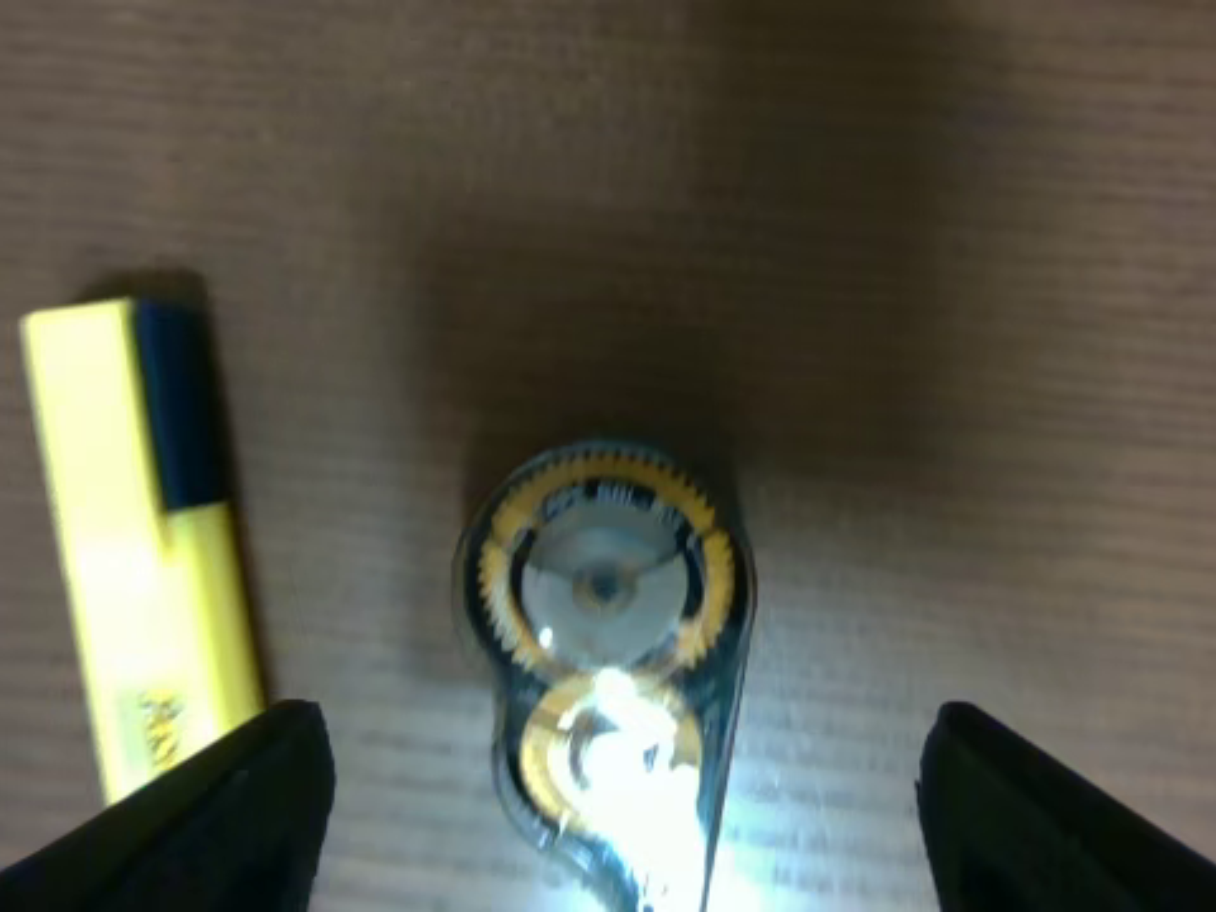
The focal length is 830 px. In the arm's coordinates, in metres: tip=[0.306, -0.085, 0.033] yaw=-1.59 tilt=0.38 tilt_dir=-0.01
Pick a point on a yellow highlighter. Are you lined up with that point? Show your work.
Yellow highlighter: pixel (120, 363)
Going straight down, the gripper lands at: (614, 660)
Gap right in the picture ~ -0.074 m
Gap up in the picture ~ 0.046 m
Picture right, in the arm's axes = (cos(yaw), sin(yaw)) = (cos(-1.59), sin(-1.59)) = (-0.019, -1.000)
Picture up, in the arm's axes = (-sin(yaw), cos(yaw)) = (1.000, -0.019)
Move = gap right * picture right + gap up * picture up = -0.074 * (-0.019, -1.000) + 0.046 * (1.000, -0.019) = (0.047, 0.073) m
Goal = tip + move = (0.306, -0.085) + (0.047, 0.073) = (0.353, -0.012) m
Length of the move = sqrt(0.047**2 + 0.073**2) = 0.087 m
Lined up (within 0.02 m)? 0.087 >= 0.02, so no
